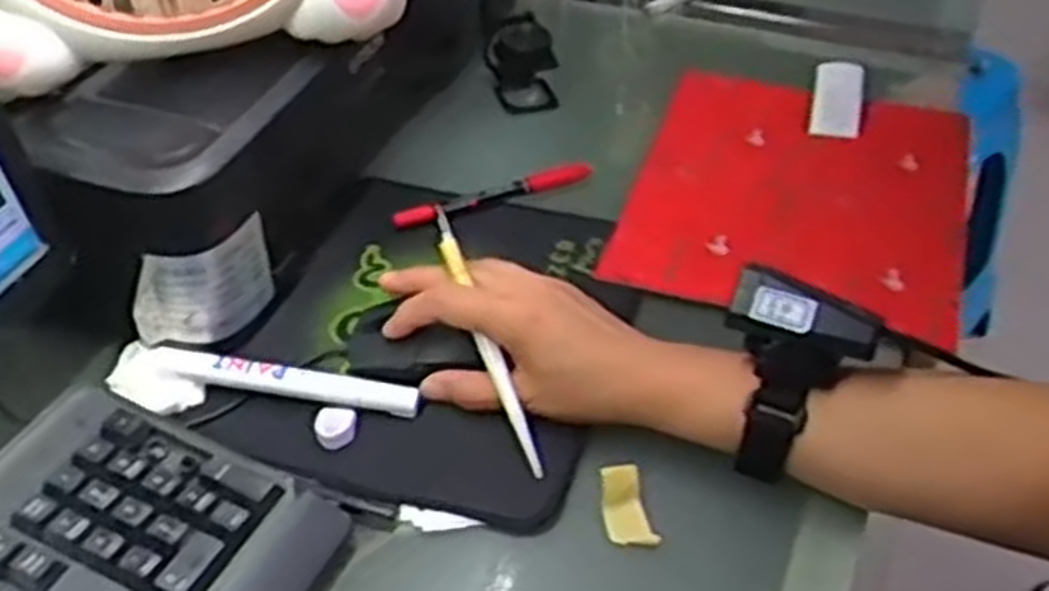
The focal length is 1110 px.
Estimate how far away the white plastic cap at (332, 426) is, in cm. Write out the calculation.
Opposite edges: (312, 427), (356, 427)
Real span across the view ~ 2.3 cm
Span in the image = 356 - 312 = 44 px
Depth = focal length * real span / span in the image = 1110 * 2.3 / 44 = 58.0 cm
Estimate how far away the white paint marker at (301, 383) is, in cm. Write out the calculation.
Opposite edges: (152, 358), (420, 403)
Real span across the view ~ 14.3 cm
Span in the image = sqrt((420 - 152)**2 + (403 - 358)**2) = 272 px
Depth = focal length * real span / span in the image = 1110 * 14.3 / 272 = 58.4 cm
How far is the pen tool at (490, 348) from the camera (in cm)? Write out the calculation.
Opposite edges: (435, 209), (543, 477)
Real span across the view ~ 15.0 cm
Span in the image = sqrt((543 - 435)**2 + (477 - 209)**2) = 289 px
Depth = focal length * real span / span in the image = 1110 * 15.0 / 289 = 57.6 cm
